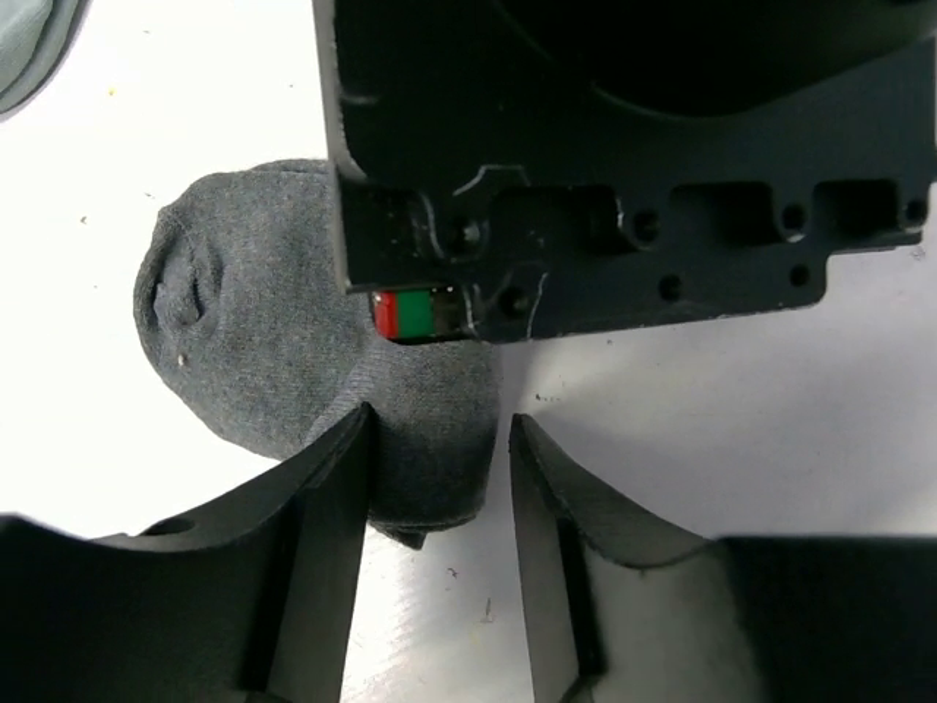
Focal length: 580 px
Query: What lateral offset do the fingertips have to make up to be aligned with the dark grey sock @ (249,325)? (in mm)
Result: left 53 mm
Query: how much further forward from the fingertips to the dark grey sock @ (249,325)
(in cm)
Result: approximately 2 cm
